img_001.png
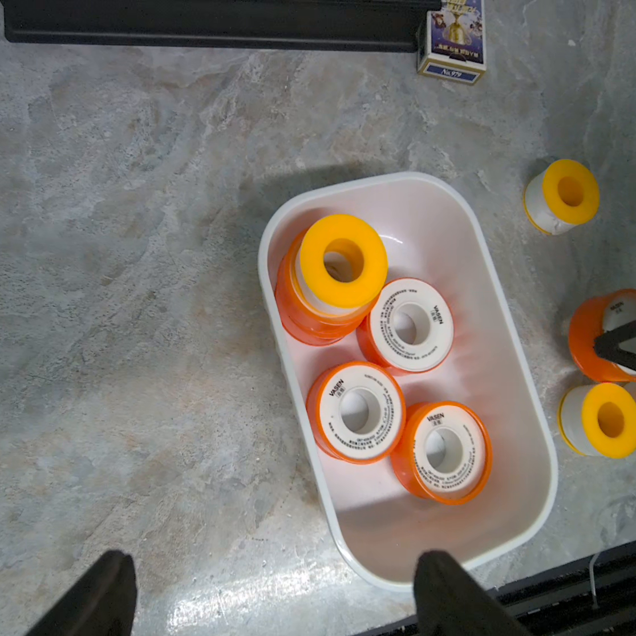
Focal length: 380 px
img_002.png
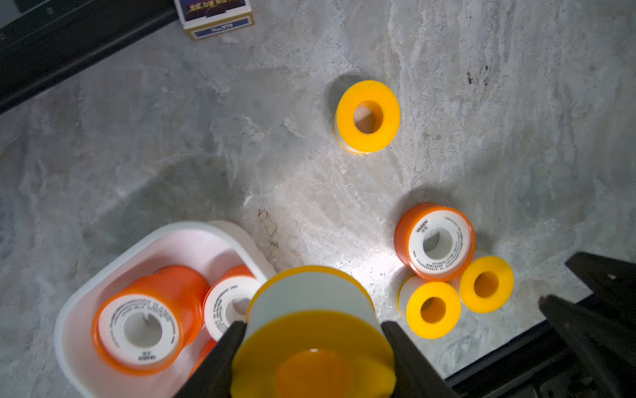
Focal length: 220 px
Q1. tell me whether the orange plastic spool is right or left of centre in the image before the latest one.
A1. right

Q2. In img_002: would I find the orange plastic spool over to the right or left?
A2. left

